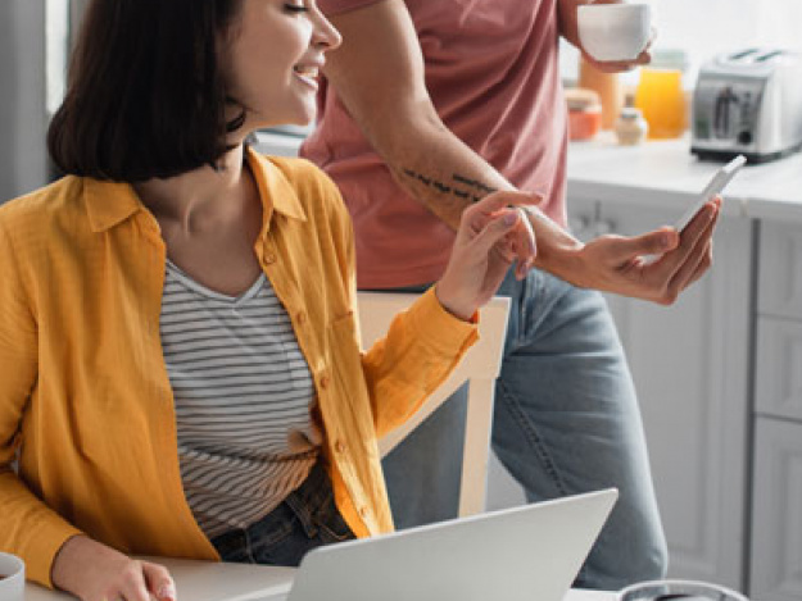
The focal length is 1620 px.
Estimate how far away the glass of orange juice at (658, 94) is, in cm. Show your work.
Edges: (660, 49), (661, 140)
Physical size ≈ 17.4 cm
Size in the image = √((661 − 660)² + (140 − 49)²) = 91 px
Distance = focal length × physical size ÷ size in the image = 1620 × 17.4 ÷ 91 = 309.8 cm
